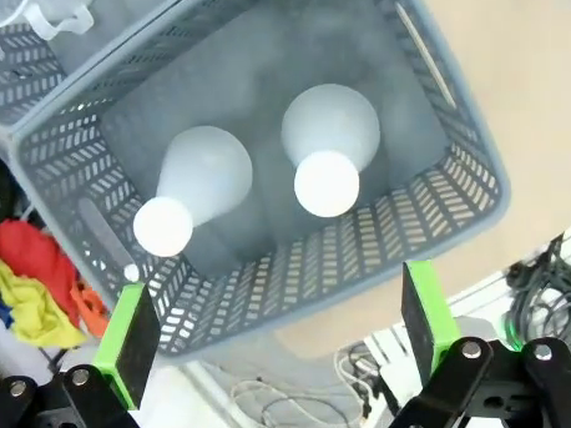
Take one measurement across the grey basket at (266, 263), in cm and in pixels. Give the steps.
Physical size ~ 22.1 cm
Opposite edges: (169, 12), (350, 293)
Size in the image = sqrt((350 - 169)**2 + (293 - 12)**2) = 334 px
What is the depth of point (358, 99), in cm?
36.0
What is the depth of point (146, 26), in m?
0.276
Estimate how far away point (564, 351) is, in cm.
7.8
